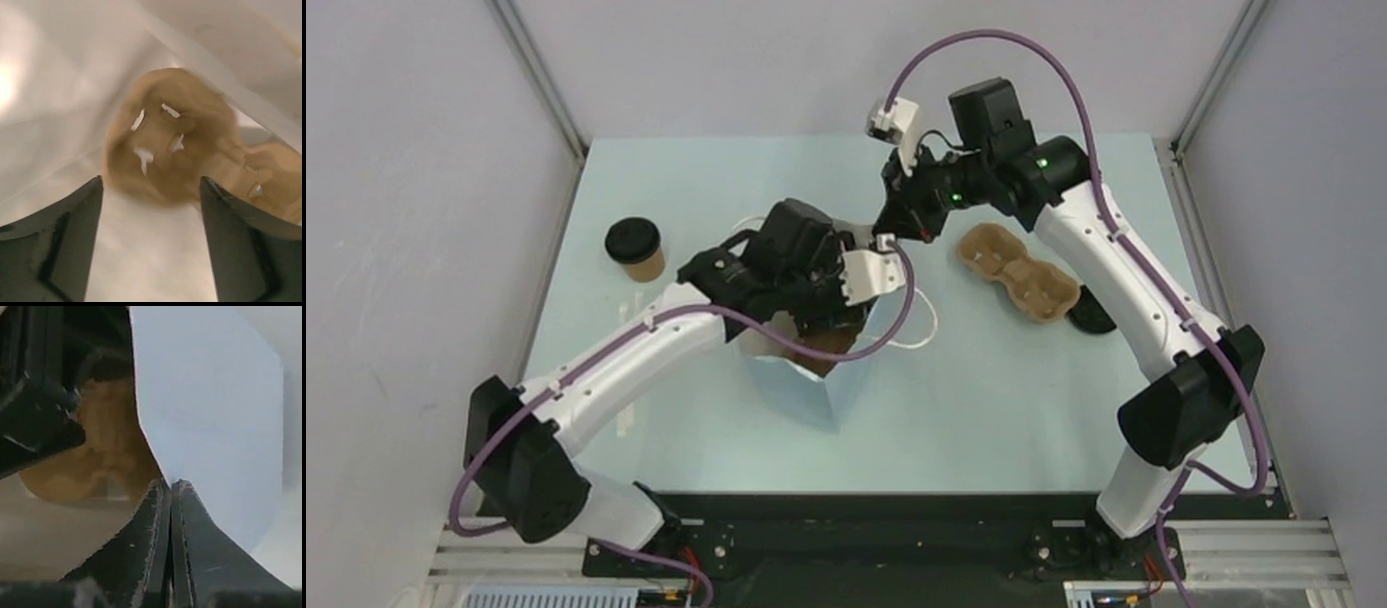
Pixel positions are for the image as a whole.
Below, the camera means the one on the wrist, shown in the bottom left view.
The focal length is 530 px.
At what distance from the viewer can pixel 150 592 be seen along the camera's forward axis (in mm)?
78

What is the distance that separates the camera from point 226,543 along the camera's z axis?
101 millimetres

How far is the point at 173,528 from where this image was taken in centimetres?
11.0

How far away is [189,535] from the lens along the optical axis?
10.5 cm

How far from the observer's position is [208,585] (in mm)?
80

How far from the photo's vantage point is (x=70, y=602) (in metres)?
0.037

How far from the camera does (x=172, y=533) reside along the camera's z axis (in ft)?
0.354

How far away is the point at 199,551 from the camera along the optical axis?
3.80 inches

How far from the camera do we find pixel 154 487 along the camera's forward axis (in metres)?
0.139
